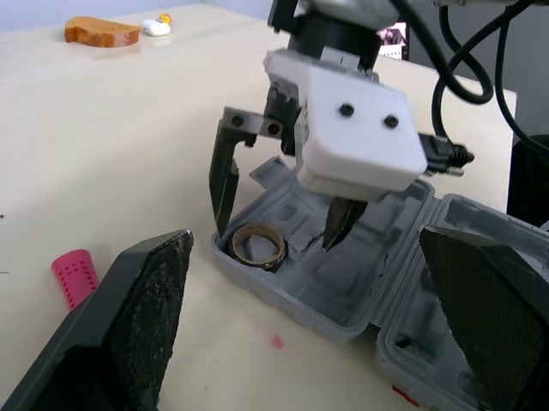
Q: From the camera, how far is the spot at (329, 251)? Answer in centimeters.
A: 25.2 centimeters
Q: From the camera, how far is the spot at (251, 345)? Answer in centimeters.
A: 19.7 centimeters
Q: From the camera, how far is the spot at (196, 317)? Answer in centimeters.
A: 20.6 centimeters
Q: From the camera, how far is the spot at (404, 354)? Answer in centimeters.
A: 18.4 centimeters
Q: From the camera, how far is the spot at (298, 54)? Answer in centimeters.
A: 16.6 centimeters
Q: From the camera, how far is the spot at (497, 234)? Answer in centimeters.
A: 28.9 centimeters
